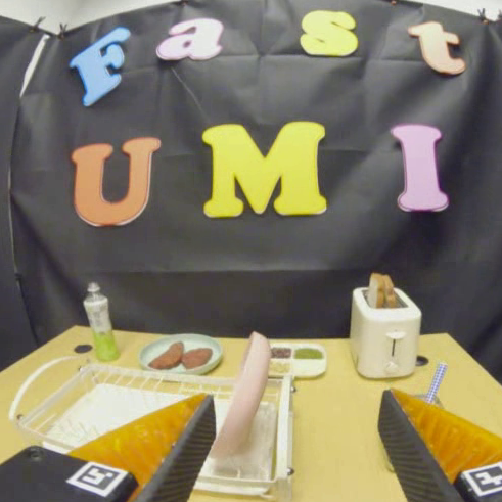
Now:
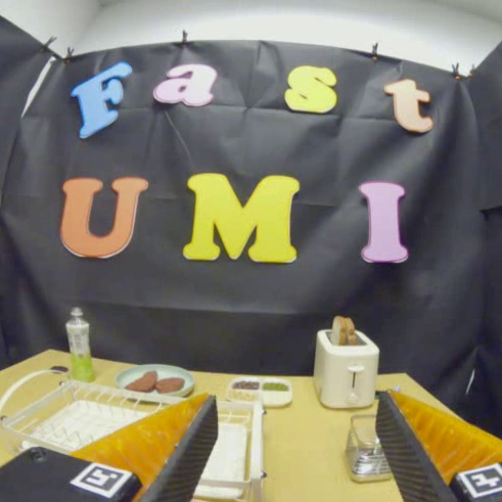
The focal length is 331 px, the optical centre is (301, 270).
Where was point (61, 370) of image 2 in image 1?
[85, 349]
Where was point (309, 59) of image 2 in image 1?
[322, 5]
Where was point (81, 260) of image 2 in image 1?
[97, 229]
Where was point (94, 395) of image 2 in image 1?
[115, 377]
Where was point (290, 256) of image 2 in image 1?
[320, 206]
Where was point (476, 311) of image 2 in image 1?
out of view
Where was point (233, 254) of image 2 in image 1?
[258, 208]
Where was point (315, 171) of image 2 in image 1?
[341, 115]
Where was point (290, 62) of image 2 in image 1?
[302, 9]
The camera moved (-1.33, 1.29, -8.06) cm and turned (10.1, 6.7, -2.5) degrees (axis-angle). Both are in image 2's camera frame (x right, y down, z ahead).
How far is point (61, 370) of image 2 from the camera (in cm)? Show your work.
In image 1: (85, 349)
Lens distortion: too large to triangulate
Depth by eye ≈ 69.9 cm
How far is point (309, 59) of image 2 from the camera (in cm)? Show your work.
In image 1: (322, 5)
Lens distortion: too large to triangulate
Depth by eye ≈ 102.7 cm
